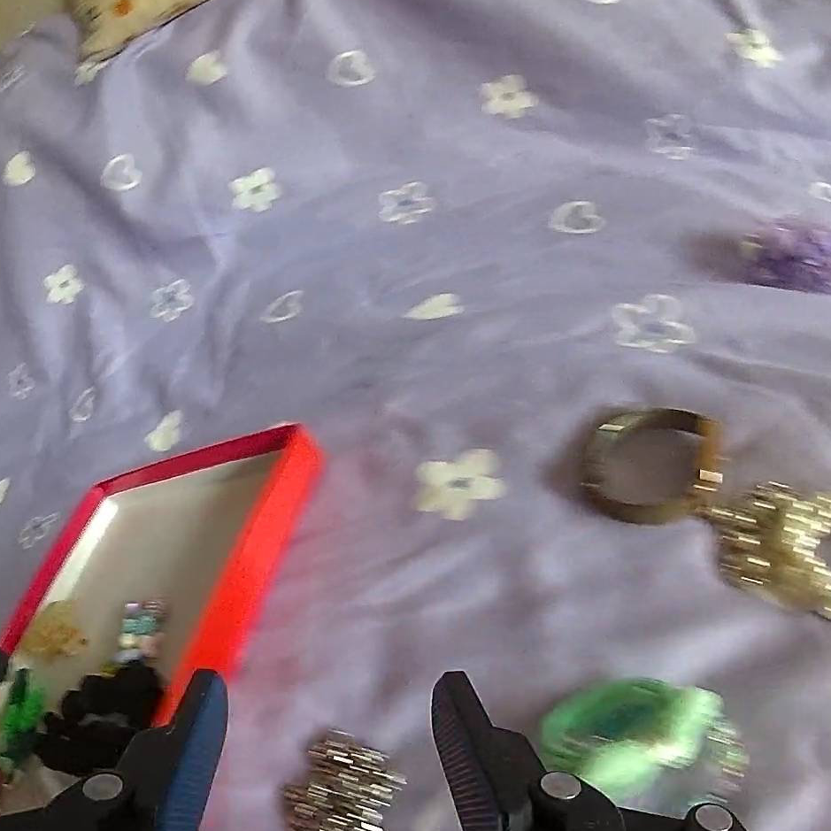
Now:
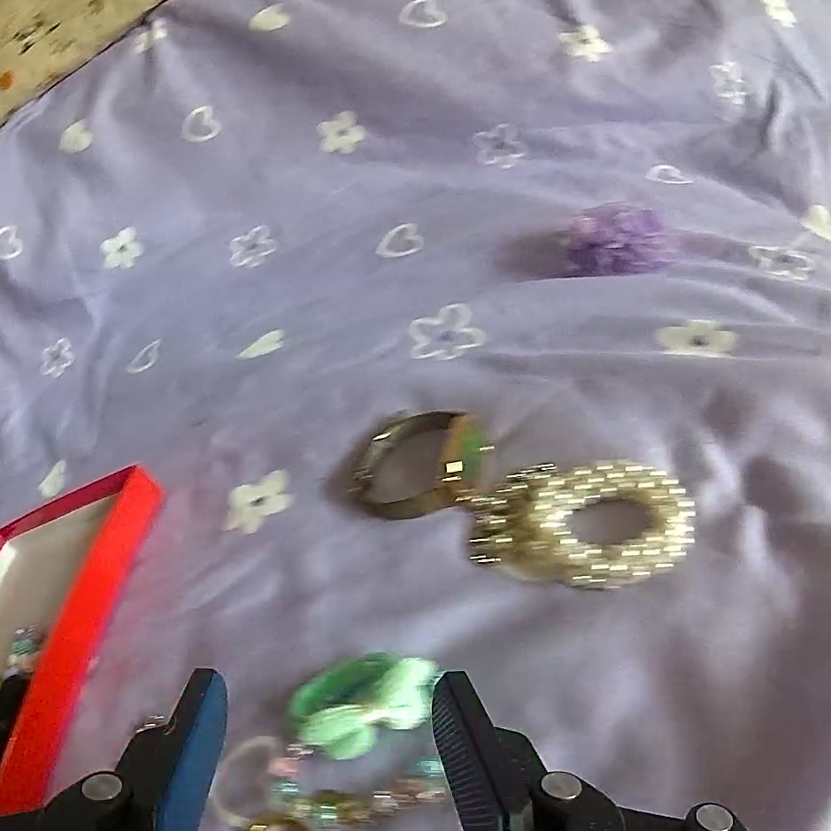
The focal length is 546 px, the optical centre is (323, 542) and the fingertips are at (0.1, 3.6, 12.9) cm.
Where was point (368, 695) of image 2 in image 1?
[650, 729]
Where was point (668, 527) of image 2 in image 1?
out of view
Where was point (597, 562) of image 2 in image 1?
out of view
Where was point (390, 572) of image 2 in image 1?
[637, 583]
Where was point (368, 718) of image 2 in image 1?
[653, 755]
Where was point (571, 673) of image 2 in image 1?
[828, 710]
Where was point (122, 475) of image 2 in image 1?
[277, 434]
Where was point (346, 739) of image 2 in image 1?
[627, 778]
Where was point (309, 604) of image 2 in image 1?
[544, 612]
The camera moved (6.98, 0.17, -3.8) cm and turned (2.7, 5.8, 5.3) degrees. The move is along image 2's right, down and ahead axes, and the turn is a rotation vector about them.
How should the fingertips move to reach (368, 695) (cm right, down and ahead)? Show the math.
In image 1: (650, 729)
Lens distortion: too large to triangulate
Estimated depth ~ 17.2 cm
Right of the camera ~ 1.5 cm
Down from the camera ~ 5.0 cm
From the fingertips = (right, down, depth) - fingertips = (1.5, 5.0, 17.2) - (0.1, 3.6, 12.9) = (1.4, 1.4, 4.3) cm
Would closing now pinch that exact spot? no
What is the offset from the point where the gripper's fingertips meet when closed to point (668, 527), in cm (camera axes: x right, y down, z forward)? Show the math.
In image 1: out of view, so can't triangulate
Estimated depth ~ 16.2 cm
Right of the camera ~ 12.0 cm
Down from the camera ~ -0.5 cm
From the fingertips = (right, down, depth) - fingertips = (12.0, -0.5, 16.2) - (0.1, 3.6, 12.9) = (11.9, -4.1, 3.3) cm
Would closing now pinch that exact spot? no
